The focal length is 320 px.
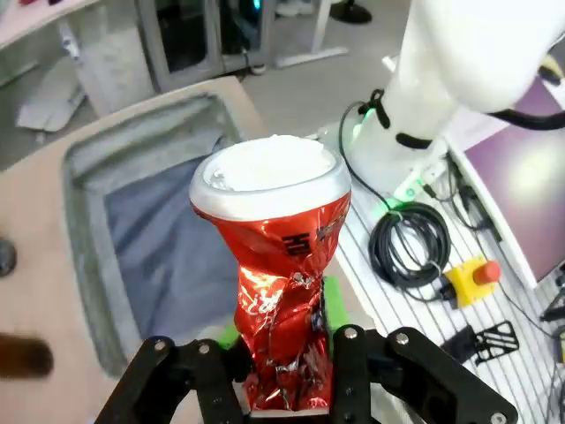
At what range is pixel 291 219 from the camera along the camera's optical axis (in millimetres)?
87

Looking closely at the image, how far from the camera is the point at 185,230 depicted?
37.7 cm

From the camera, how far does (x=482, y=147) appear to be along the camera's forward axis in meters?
0.581

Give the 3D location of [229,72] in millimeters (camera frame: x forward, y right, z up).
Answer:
(1584, -284, 773)

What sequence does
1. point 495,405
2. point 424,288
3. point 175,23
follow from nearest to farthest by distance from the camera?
point 495,405 → point 424,288 → point 175,23

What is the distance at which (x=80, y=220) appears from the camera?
332 mm

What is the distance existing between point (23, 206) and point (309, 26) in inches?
76.78

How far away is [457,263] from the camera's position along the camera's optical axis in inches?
21.40

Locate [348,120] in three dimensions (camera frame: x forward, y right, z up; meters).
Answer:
(0.624, 0.133, 0.196)

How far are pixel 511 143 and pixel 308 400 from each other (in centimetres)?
71.5

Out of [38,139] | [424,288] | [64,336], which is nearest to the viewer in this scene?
[64,336]

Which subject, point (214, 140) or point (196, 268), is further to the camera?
point (214, 140)

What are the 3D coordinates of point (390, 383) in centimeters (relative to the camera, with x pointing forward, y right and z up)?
(10.0, 3.9, -6.0)

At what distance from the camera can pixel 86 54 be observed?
1.052 metres

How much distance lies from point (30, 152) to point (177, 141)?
60.92 inches

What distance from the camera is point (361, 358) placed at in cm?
9.0

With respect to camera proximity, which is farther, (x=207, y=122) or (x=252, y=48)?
(x=252, y=48)

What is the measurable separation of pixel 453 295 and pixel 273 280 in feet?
1.641

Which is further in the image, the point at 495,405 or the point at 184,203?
the point at 184,203

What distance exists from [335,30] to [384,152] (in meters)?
1.889

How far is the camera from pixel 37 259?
34.4 centimetres

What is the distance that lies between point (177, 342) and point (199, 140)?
25.8 cm

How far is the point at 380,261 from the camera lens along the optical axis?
0.513 m
